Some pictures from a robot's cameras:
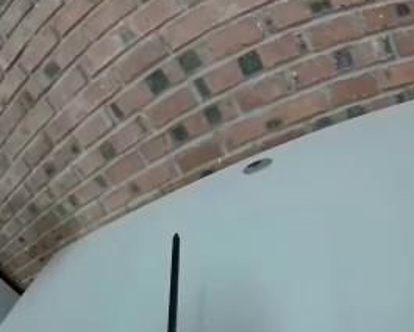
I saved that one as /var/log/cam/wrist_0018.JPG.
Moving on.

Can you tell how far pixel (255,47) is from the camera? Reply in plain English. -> Measured from the camera, pixel (255,47) is 48.9 centimetres away.
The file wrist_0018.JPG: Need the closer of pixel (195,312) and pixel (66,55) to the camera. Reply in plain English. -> Between pixel (195,312) and pixel (66,55), the one more in the foreground is pixel (195,312).
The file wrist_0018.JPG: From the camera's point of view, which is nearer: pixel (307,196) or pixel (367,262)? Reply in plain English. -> Measured from the camera, the closer of pixel (307,196) and pixel (367,262) is pixel (367,262).
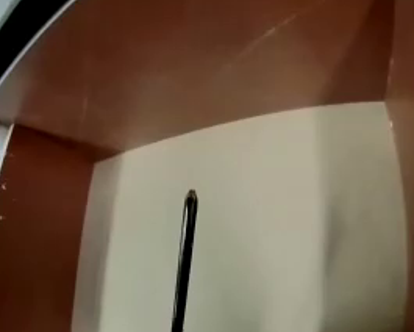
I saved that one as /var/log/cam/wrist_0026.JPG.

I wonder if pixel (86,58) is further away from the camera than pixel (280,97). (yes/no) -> No
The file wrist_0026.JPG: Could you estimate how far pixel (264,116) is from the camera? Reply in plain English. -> Pixel (264,116) lies at roughly 18.4 centimetres from the camera.
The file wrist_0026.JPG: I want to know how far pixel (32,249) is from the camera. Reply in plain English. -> The camera is separated from pixel (32,249) by 16.7 centimetres.
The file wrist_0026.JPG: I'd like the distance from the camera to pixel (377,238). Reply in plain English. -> The camera sees pixel (377,238) at a depth of 11.4 centimetres.
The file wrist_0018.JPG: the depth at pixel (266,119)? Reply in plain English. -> Pixel (266,119) lies at roughly 53.4 centimetres from the camera.
